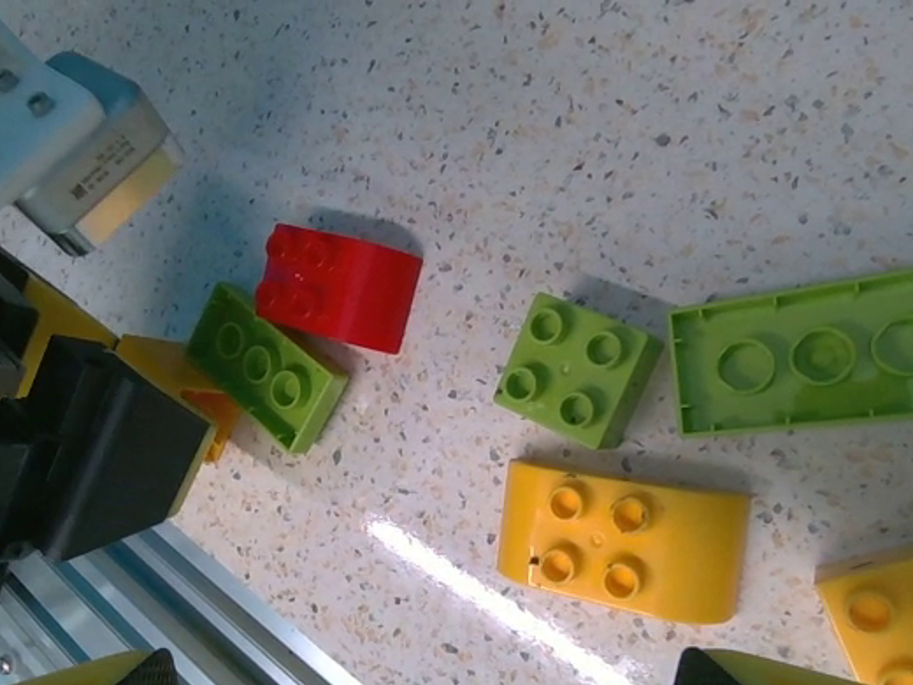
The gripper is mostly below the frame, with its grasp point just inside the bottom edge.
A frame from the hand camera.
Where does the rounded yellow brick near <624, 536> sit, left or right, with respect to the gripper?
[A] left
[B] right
B
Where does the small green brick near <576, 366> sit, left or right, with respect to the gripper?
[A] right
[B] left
A
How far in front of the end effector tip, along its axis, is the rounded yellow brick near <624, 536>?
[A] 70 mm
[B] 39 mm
A
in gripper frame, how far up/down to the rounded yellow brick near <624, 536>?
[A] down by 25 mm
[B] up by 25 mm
A
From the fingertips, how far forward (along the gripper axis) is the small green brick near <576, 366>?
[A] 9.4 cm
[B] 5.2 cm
A
